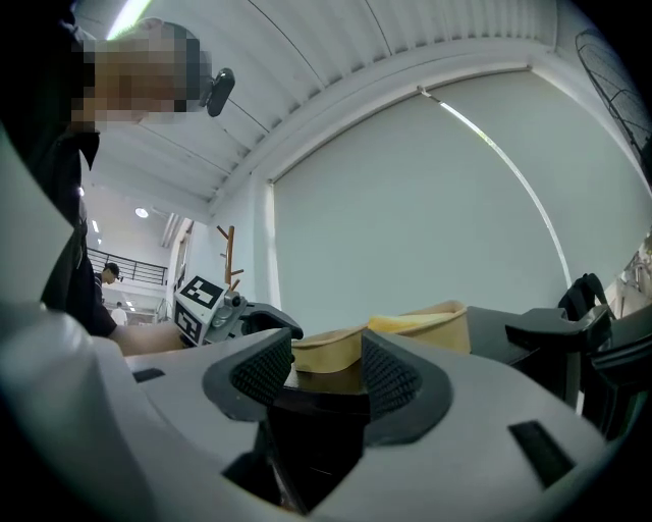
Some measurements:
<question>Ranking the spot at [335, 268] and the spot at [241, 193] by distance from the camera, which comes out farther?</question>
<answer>It's the spot at [241, 193].</answer>
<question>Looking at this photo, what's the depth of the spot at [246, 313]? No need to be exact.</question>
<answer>Its depth is about 0.2 m.</answer>
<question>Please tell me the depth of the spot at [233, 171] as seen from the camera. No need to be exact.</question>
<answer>Close to 1.6 m.</answer>
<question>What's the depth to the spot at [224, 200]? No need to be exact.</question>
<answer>It's 1.7 m away.</answer>
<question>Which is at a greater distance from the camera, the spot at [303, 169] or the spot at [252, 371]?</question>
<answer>The spot at [303, 169] is further.</answer>
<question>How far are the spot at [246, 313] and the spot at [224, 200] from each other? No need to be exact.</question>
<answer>roughly 2.1 m</answer>
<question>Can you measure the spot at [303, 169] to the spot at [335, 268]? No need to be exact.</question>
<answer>The distance is about 1.0 m.</answer>
